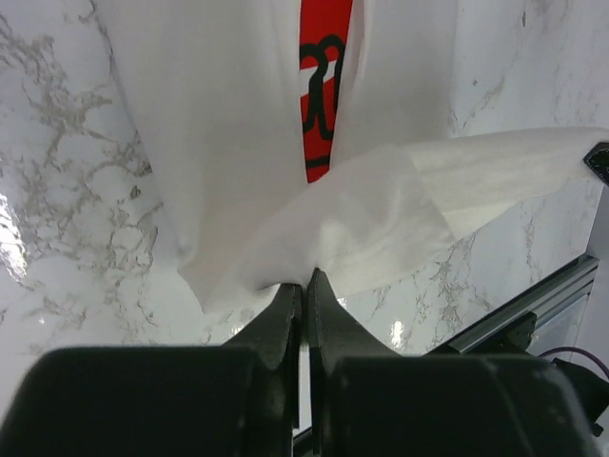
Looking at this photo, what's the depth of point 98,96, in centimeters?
It's 19.2 cm away.

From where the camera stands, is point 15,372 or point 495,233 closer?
Point 15,372 is closer.

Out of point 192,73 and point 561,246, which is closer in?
Point 192,73 is nearer.

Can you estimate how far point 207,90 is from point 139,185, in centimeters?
Estimated: 6.8 cm.

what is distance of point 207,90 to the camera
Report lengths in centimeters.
Approximately 21.9 cm.

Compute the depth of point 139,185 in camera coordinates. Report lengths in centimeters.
That's 21.7 cm.

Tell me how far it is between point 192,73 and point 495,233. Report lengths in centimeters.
I'd say 38.7 cm.

